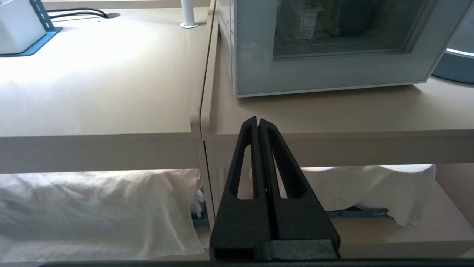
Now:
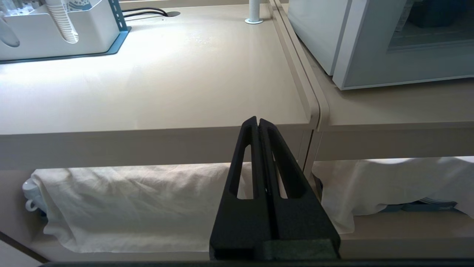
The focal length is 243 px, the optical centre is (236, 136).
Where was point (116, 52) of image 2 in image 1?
[32, 54]
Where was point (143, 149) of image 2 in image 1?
[28, 156]
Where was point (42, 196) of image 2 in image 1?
out of view
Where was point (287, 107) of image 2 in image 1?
[178, 115]
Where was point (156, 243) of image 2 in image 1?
[86, 250]
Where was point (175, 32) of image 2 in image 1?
[104, 35]
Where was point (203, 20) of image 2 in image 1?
[139, 23]
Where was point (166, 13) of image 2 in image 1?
[106, 14]
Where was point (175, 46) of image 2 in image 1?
[97, 49]
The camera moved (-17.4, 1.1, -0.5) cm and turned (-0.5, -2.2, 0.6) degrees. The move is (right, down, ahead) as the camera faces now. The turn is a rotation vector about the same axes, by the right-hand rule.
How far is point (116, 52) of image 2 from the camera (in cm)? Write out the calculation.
Match in image 1: (32, 54)
Lens distortion: small
With the camera's turn undone = (32, 54) rotated by (0.5, 2.2, -0.6) degrees = (46, 56)
Parallax in x = 46 - 116 = -70 px
Pixels from centre = 46 - 236 = -190 px
Depth = (focal length × move right - pixels from centre × move ahead) / parallax = (243 × (-17.4) - (-190) × (-0.5)) / (-70) = (-4228.2 - 95) / (-70) = -4323.2 / (-70) = 61.8 cm
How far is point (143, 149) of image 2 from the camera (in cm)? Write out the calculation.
Match in image 1: (28, 156)
Lens distortion: small
With the camera's turn undone = (28, 156) rotated by (0.5, 2.2, -0.6) degrees = (44, 155)
Parallax in x = 44 - 143 = -99 px
Pixels from centre = 44 - 236 = -192 px
Depth = (focal length × move right - pixels from centre × move ahead) / parallax = (243 × (-17.4) - (-192) × (-0.5)) / (-99) = (-4228.2 - 96) / (-99) = -4324.2 / (-99) = 43.7 cm
